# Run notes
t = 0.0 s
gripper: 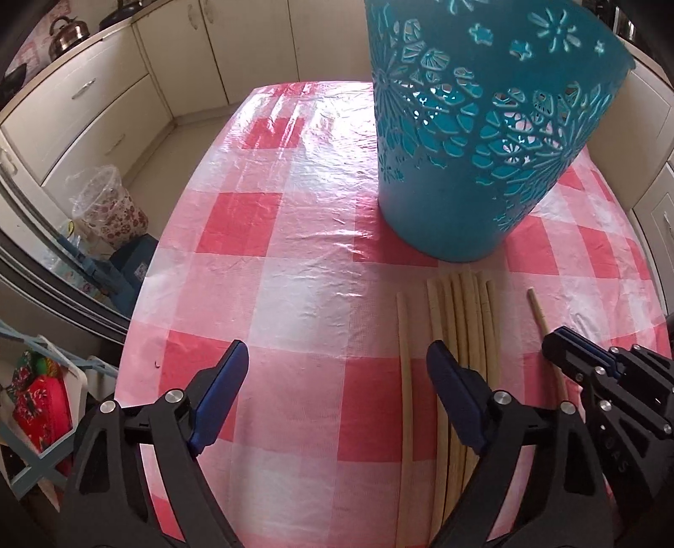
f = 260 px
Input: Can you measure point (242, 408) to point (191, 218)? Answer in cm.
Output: About 14 cm
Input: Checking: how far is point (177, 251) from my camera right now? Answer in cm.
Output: About 16 cm
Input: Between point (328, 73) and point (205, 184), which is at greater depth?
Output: Point (328, 73)
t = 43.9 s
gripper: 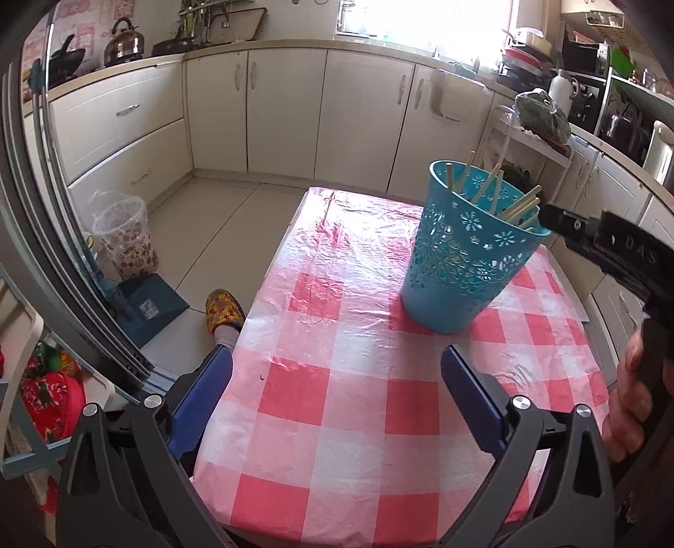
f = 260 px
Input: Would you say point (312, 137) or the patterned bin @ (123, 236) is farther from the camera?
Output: Point (312, 137)
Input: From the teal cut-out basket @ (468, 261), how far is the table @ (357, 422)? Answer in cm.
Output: About 17 cm
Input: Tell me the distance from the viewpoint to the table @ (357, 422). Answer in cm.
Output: About 20 cm
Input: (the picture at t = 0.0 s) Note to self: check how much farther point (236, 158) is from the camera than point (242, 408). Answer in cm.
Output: About 9 cm
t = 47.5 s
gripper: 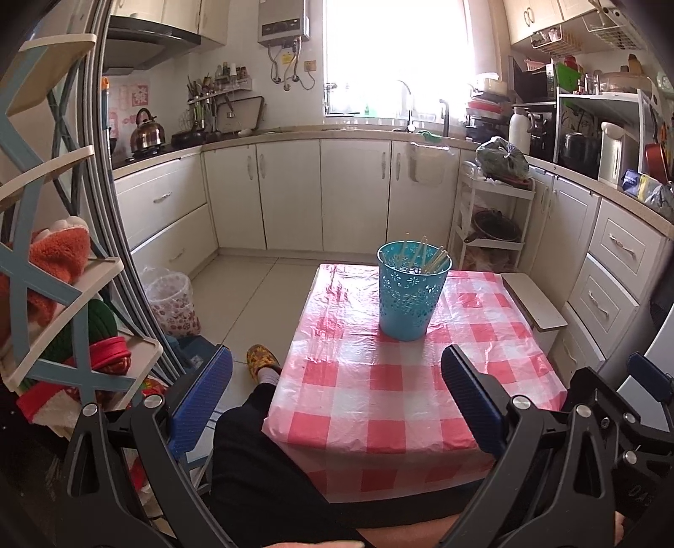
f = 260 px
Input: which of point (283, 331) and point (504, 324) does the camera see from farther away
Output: Point (283, 331)
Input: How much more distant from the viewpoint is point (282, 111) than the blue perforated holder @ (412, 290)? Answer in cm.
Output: About 120 cm
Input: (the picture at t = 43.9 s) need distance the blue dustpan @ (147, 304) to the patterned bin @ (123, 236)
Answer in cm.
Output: About 24 cm
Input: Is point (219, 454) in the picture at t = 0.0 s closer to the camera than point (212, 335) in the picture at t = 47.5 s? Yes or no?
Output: Yes
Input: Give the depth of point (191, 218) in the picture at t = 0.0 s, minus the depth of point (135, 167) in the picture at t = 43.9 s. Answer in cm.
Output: -65 cm
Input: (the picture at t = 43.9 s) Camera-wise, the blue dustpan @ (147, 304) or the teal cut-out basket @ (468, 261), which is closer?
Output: The teal cut-out basket
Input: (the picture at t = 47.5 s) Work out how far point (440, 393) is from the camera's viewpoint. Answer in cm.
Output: About 37 cm
